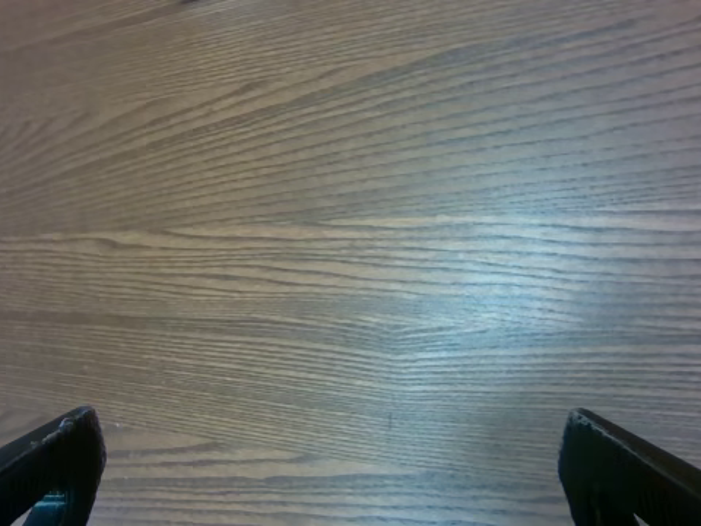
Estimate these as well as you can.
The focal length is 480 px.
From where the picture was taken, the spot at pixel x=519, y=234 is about 30.3 cm away.
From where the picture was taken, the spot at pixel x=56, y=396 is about 40.2 cm away.
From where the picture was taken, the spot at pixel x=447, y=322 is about 30.8 cm away.
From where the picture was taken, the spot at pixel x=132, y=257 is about 39.8 cm away.
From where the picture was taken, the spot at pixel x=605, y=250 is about 28.6 cm away.
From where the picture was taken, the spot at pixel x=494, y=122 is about 31.8 cm away.
